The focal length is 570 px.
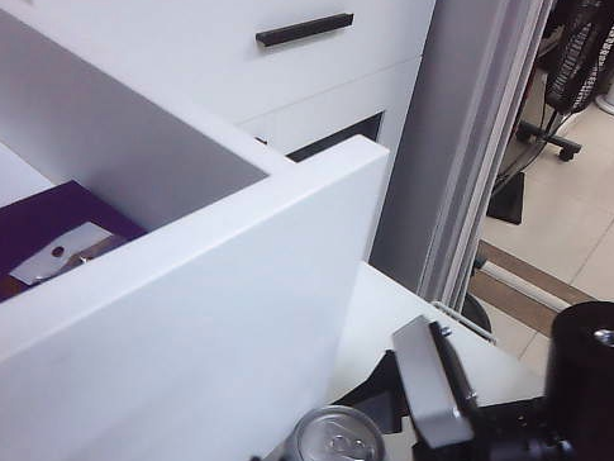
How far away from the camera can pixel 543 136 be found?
2749 mm

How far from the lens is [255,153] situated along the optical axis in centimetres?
27.4

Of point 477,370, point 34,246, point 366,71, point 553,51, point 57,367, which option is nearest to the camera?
point 57,367

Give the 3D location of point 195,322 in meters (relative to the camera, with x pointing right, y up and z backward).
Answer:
(-0.039, -0.032, -0.199)

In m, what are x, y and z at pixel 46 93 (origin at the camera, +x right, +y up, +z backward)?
(-0.162, 0.085, -0.367)

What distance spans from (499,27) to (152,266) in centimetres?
78.9

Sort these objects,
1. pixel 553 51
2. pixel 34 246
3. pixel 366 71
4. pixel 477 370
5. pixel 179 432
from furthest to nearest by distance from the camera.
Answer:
pixel 553 51
pixel 366 71
pixel 477 370
pixel 34 246
pixel 179 432

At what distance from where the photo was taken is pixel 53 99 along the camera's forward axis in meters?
0.36

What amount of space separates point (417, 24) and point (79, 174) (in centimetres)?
61.3

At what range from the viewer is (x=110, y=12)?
452 mm

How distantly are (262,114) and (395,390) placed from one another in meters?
0.39

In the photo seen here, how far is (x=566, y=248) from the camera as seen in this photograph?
219.3cm

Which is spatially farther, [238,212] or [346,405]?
[346,405]

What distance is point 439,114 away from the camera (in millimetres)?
948

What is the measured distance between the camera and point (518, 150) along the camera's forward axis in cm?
273.7

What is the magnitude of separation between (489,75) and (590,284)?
4.710 ft

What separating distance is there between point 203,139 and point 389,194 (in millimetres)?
835

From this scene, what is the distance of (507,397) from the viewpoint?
20.69 inches

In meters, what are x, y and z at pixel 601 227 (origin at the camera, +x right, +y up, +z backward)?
(1.220, 0.013, -2.352)

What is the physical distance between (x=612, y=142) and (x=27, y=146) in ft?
10.48

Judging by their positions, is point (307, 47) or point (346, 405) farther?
point (307, 47)

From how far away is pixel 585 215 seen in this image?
2410 millimetres

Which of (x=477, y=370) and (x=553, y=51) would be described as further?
(x=553, y=51)
